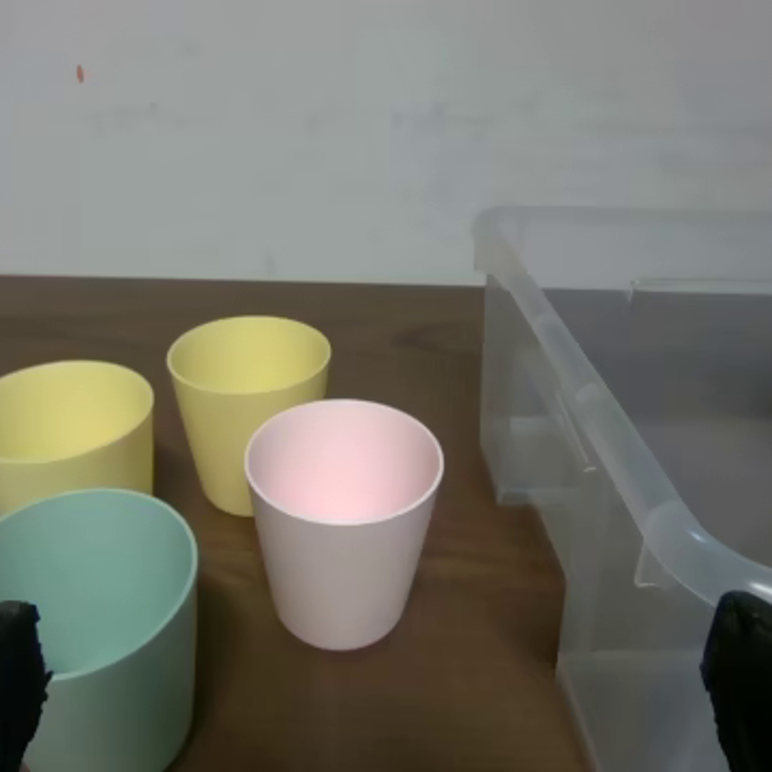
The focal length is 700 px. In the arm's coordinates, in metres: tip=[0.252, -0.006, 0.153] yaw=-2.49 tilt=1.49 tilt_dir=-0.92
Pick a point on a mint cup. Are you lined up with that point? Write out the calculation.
Mint cup: at (91, 556)
Spot straight below the gripper: below the picture
Gap right in the picture ~ -0.092 m
Gap up in the picture ~ 0.120 m
Picture right, in the arm's axes = (cos(yaw), sin(yaw)) = (cos(-2.49), sin(-2.49)) = (-0.795, -0.606)
Picture up, in the arm's axes = (-sin(yaw), cos(yaw)) = (0.606, -0.795)
Move = gap right * picture right + gap up * picture up = -0.092 * (-0.795, -0.606) + 0.120 * (0.606, -0.795) = (0.146, -0.040) m
New position = tip + move = (0.252, -0.006) + (0.146, -0.040) = (0.398, -0.046) m
Length of the move = sqrt(0.146**2 + (-0.040)**2) = 0.151 m
Lined up (within 0.02 m)? 0.151 >= 0.02, so no
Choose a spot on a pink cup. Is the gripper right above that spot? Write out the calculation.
Pink cup: at (344, 453)
Spot straight below the gripper: below the picture
Gap right in the picture ~ -0.002 m
Gap up in the picture ~ 0.181 m
Picture right, in the arm's axes = (cos(yaw), sin(yaw)) = (cos(-2.49), sin(-2.49)) = (-0.795, -0.606)
Picture up, in the arm's axes = (-sin(yaw), cos(yaw)) = (0.606, -0.795)
Move = gap right * picture right + gap up * picture up = -0.002 * (-0.795, -0.606) + 0.181 * (0.606, -0.795) = (0.111, -0.143) m
New position = tip + move = (0.252, -0.006) + (0.111, -0.143) = (0.363, -0.149) m
Length of the move = sqrt(0.111**2 + (-0.143)**2) = 0.181 m
Lined up (within 0.02 m)? 0.181 >= 0.02, so no
